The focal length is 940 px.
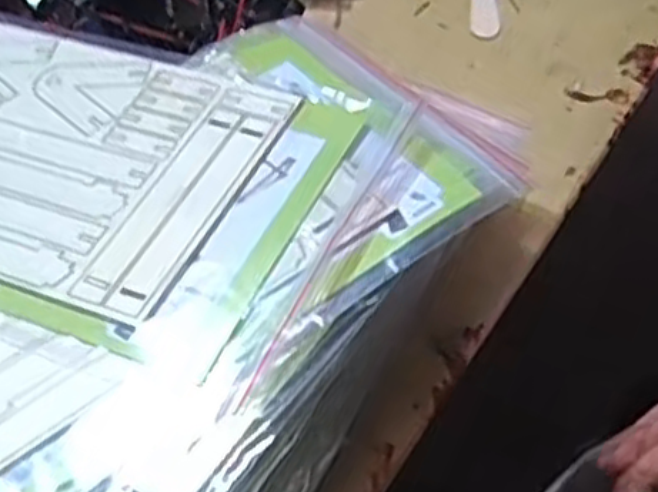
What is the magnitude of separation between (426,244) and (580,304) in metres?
0.533

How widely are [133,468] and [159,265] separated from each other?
78 mm

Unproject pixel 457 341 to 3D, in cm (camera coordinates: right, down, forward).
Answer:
(5.8, 4.3, 42.2)

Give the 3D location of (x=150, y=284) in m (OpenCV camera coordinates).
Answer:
(-0.066, 0.015, 0.361)

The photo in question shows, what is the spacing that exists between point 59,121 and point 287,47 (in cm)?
10.8

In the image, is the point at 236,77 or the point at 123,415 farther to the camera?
the point at 236,77

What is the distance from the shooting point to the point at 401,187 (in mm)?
381

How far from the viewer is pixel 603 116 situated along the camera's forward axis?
1.629 feet

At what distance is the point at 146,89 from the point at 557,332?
549mm

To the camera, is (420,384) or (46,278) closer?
(46,278)

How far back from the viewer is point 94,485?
325mm

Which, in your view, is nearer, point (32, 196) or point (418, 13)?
point (32, 196)

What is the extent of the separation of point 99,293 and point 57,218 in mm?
45

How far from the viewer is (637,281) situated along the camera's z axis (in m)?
0.827

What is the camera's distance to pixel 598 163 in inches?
18.68

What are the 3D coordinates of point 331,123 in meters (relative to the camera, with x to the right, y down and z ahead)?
(0.002, -0.052, 0.405)

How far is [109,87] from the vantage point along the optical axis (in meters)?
0.436

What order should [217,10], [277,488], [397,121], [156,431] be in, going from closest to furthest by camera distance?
[156,431]
[277,488]
[397,121]
[217,10]

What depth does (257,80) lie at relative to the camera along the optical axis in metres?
0.428

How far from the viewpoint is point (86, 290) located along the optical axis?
36.4 cm

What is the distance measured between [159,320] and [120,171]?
0.081 m

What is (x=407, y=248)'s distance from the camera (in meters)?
0.364

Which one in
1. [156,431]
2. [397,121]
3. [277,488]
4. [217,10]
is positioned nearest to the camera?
[156,431]
